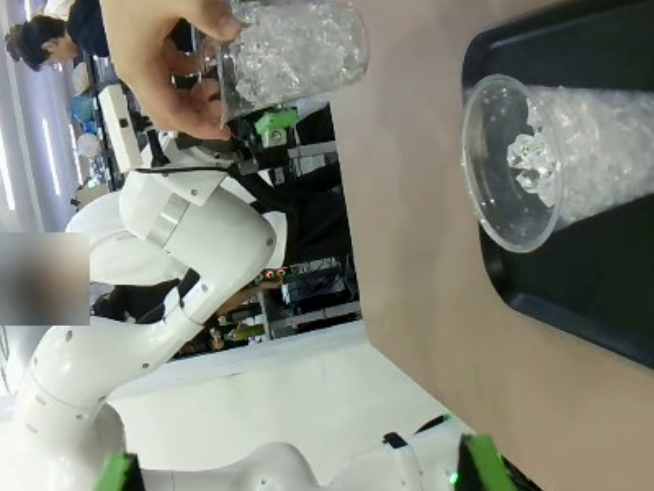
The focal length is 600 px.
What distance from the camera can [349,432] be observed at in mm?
1610

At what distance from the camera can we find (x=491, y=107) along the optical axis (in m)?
0.316

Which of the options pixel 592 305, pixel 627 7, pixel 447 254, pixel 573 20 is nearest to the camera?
pixel 627 7

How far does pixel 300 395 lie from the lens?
1.559 metres

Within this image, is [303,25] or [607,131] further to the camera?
[303,25]

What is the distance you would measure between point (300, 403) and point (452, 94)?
107.1 cm

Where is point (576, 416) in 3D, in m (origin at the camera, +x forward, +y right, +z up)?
(0.565, 0.262, -0.171)

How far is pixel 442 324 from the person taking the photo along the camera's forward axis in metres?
0.916

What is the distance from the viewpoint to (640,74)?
0.383 m

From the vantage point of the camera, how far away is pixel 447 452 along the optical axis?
85.5 cm

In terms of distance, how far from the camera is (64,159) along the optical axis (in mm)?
5552

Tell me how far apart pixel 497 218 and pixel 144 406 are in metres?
1.320

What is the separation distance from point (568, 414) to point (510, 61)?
1.185 ft

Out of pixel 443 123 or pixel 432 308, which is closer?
pixel 443 123

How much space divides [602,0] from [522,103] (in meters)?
0.174

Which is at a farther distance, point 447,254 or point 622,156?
point 447,254

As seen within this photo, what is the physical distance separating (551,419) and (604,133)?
1.392ft

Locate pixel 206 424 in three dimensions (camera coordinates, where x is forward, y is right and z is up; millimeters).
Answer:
(1494, -309, -470)

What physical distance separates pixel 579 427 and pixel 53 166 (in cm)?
587.6

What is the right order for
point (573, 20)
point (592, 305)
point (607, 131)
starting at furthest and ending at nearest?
point (592, 305) → point (573, 20) → point (607, 131)

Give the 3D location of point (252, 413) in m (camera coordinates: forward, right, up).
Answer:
(1.525, -0.191, -0.443)

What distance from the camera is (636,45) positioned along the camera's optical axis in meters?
0.377

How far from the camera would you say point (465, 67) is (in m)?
0.621
